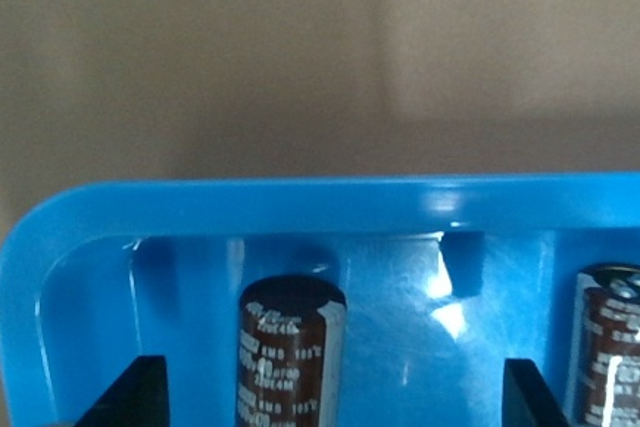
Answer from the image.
How far apart sideways are the gripper tips and the blue tray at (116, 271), and in what direction? [mm]
=> Something like 62 mm to the left.
In the wrist camera, up or down from the end effector centerline, how far is the blue tray? [mm]
=> 35 mm up in the wrist view.
How far is the capacitor at (293, 315) from where the fingertips are? [mm]
=> About 31 mm straight-line.
